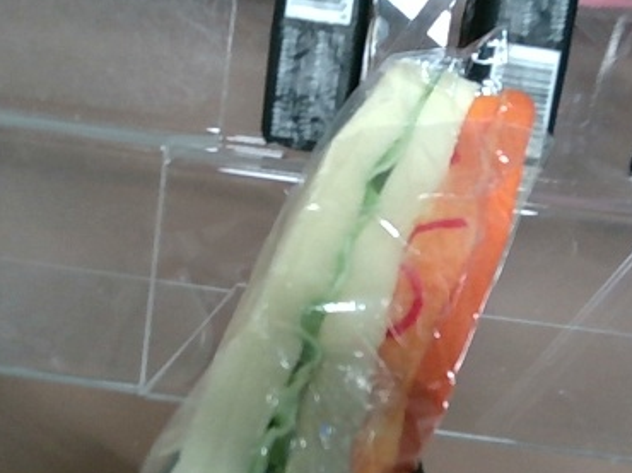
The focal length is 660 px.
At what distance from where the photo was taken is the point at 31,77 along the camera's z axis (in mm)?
345

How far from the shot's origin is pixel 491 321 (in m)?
0.345

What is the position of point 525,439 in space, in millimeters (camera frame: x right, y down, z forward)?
(112, 108, 347)

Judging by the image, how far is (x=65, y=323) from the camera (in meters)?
0.225

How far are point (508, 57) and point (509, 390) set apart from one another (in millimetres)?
210

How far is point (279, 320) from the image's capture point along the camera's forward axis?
0.448 feet

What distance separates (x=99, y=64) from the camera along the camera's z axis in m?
0.342

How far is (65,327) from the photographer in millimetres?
224

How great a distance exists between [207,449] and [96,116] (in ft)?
0.867

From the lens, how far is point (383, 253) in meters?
0.145

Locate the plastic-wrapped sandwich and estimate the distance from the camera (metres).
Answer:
[356,327], 0.137 metres

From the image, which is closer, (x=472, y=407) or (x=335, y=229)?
(x=335, y=229)

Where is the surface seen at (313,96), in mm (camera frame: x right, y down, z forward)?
(-1, -42, 197)

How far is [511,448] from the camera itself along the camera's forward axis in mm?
353

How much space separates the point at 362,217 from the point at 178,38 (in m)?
0.226

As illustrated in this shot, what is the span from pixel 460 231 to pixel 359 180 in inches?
1.03

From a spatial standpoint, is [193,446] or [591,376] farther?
[591,376]

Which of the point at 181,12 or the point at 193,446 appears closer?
the point at 193,446
